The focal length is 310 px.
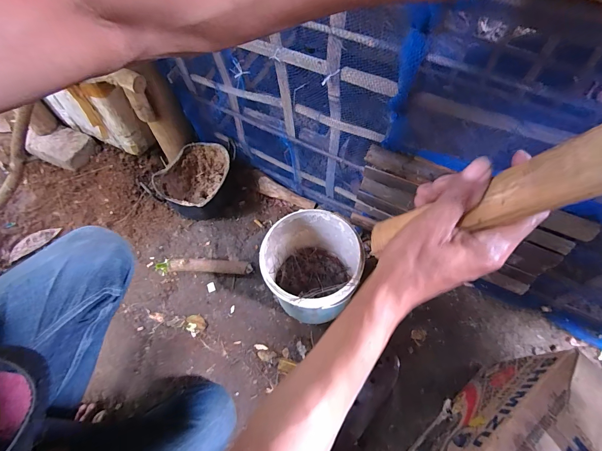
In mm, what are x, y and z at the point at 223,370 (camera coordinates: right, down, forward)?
(-159, 298, 636)

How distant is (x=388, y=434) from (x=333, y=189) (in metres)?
0.510

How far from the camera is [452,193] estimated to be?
21.3 centimetres

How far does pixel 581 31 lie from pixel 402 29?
0.562 ft

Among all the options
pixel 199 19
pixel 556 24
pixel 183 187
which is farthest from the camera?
pixel 183 187

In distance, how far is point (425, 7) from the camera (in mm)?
345

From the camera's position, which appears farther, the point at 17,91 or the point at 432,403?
the point at 432,403

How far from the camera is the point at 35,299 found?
0.398m

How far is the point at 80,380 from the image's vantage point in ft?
1.579

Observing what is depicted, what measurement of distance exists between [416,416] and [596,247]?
42.8 cm

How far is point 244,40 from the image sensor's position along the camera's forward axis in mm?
223

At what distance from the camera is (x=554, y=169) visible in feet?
0.573

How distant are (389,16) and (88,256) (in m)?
0.502

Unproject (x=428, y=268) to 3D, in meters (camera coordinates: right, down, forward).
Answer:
(0.088, 0.029, 0.214)

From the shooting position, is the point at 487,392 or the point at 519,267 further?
the point at 519,267

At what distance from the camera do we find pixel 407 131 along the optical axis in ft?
1.605

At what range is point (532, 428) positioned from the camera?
0.372 metres

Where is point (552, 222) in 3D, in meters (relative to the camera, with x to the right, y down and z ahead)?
(0.381, -0.004, 0.468)

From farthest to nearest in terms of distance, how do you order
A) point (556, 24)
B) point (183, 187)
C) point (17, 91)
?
point (183, 187)
point (556, 24)
point (17, 91)

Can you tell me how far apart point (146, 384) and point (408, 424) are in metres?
0.520

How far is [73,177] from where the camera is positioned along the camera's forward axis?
900 mm

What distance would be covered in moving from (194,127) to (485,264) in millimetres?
758

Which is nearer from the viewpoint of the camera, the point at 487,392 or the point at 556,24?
the point at 556,24
